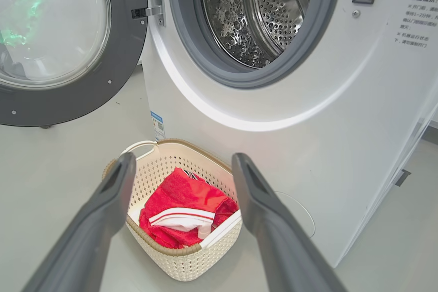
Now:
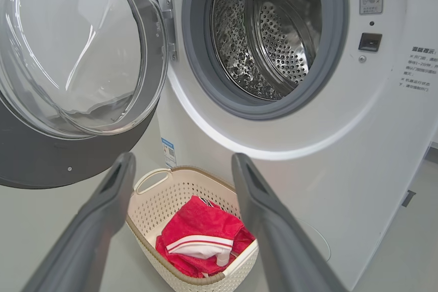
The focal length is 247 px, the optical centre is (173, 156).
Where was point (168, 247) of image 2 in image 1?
[150, 220]
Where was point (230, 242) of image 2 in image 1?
[211, 215]
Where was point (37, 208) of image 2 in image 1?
[23, 182]
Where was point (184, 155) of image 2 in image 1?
[172, 129]
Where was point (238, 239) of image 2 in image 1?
[221, 212]
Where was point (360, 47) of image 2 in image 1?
[354, 0]
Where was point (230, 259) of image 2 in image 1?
[211, 232]
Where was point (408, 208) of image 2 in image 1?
[401, 188]
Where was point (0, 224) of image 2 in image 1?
out of view
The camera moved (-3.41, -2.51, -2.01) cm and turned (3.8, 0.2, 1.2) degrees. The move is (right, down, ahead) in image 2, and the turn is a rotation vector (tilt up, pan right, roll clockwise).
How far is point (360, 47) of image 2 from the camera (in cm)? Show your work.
Same point in image 1: (354, 0)
Lens distortion: too large to triangulate
Estimated depth ≈ 29.8 cm
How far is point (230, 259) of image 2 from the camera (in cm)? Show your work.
Same point in image 1: (211, 232)
Lens distortion: small
Corrected for the turn = (211, 232) rotated by (-3.8, -0.2, -1.2) degrees = (213, 249)
Disparity in x = 213 - 230 = -17 px
Pixels from centre = 213 - 173 = 40 px
Depth = (focal length · move right - pixels from centre · move ahead) / disparity = (247 · (-3.41) - 40 · (-2.01)) / (-17) = (-842.27 - (-80.4)) / (-17) = -761.87 / (-17) = 44.8 cm
